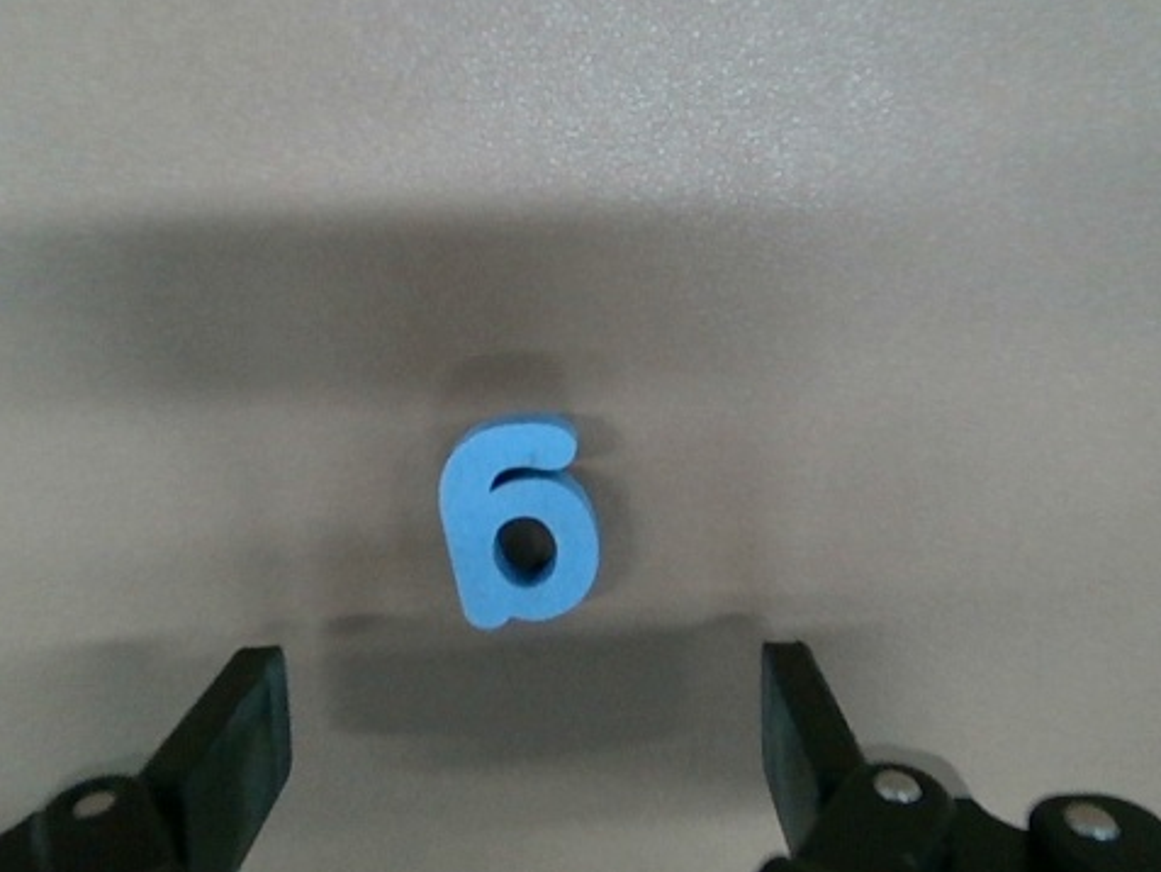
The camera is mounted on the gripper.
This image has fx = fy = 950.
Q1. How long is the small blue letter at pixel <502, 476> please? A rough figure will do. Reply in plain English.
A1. 33 millimeters, roughly.

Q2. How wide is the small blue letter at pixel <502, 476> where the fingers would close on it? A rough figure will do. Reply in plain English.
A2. My estimate is 23 millimeters.

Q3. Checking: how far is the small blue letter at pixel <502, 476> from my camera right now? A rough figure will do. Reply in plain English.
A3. It's 150 millimeters away.

